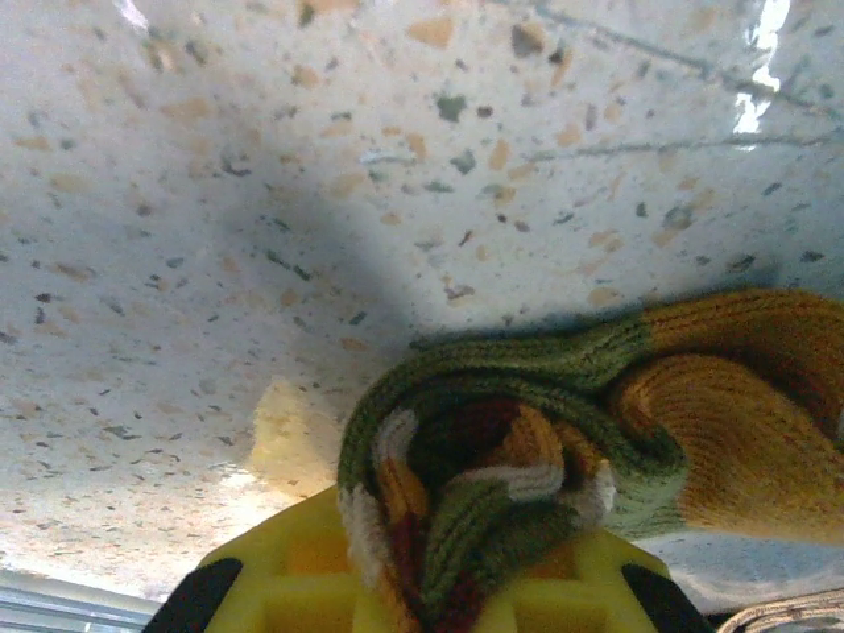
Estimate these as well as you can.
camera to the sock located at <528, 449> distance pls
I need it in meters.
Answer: 0.07 m
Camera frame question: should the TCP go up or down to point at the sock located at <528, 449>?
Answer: Up
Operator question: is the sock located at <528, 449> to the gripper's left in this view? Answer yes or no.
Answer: No
